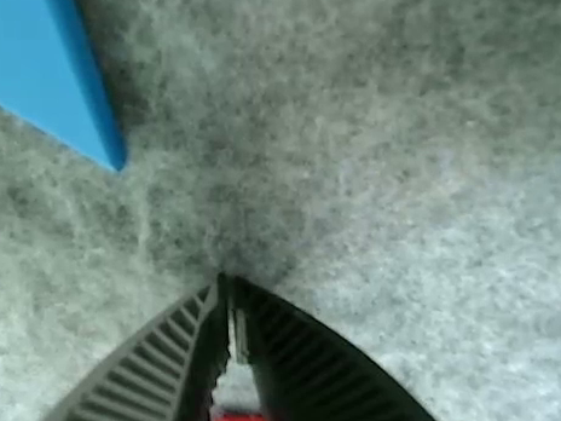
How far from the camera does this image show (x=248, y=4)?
0.091 meters

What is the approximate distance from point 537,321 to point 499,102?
4.8 centimetres

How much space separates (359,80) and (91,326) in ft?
0.269

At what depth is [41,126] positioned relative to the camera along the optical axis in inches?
3.58

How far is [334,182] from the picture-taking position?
4.09 inches

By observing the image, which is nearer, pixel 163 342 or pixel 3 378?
pixel 163 342

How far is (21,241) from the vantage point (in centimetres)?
11.7

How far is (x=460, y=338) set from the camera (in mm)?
117

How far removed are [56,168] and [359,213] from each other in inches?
2.36

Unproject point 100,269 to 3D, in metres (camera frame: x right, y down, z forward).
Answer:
(-0.039, 0.013, 0.119)

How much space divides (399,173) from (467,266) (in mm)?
24

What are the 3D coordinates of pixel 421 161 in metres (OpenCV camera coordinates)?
(0.026, -0.009, 0.100)

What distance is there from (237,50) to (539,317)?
80 mm

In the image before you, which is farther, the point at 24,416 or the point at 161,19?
the point at 24,416

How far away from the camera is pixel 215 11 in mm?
92

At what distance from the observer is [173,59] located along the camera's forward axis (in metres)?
0.096

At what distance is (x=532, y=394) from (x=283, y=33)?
0.094 m

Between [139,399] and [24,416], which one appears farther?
[24,416]

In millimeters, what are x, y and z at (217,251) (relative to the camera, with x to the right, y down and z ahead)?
(-13, 8, 113)

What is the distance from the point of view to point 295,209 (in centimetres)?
10.7

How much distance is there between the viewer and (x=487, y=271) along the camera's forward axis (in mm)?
109
